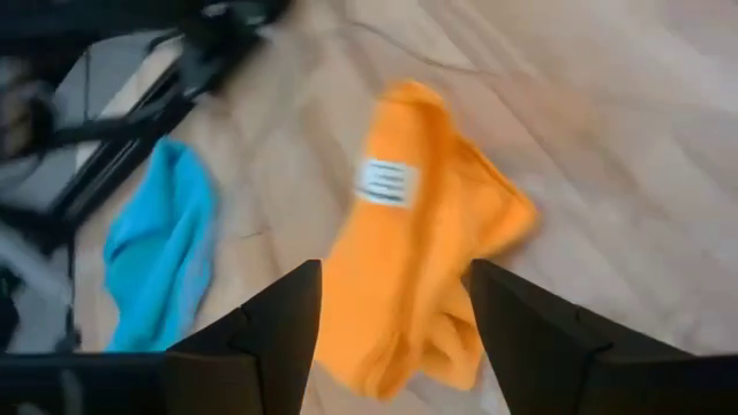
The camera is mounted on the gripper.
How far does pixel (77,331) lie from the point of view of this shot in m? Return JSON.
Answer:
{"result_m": 0.455}
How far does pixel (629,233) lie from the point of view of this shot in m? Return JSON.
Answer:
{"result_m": 0.178}
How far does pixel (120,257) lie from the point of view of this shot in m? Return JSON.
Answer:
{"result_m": 0.364}
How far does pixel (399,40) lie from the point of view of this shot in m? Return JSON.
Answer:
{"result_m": 0.289}
